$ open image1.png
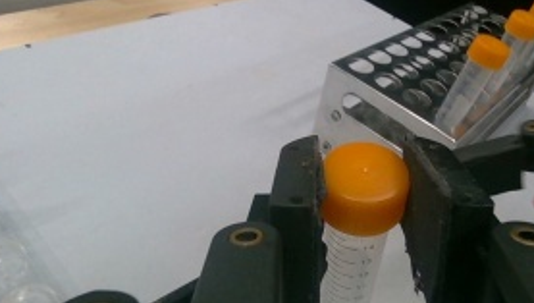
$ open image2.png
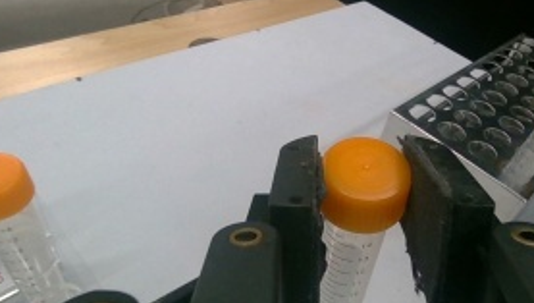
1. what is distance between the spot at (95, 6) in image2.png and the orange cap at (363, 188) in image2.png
Around 208.4 centimetres
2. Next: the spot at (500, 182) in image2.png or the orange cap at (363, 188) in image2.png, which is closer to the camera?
The orange cap at (363, 188) in image2.png
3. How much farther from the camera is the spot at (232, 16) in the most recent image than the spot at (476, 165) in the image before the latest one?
40.0 centimetres
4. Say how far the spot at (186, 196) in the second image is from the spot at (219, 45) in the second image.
Around 20.9 centimetres
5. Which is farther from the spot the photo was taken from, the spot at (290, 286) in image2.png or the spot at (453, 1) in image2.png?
The spot at (453, 1) in image2.png
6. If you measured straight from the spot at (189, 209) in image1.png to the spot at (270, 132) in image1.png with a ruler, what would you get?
Around 10.0 centimetres
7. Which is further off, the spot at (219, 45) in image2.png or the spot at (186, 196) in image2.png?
The spot at (219, 45) in image2.png
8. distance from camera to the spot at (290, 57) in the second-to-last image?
Around 43.4 centimetres
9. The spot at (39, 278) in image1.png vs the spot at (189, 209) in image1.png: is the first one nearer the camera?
Yes
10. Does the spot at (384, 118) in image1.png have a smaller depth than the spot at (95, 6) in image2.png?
Yes
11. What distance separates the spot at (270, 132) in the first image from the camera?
Around 34.3 centimetres
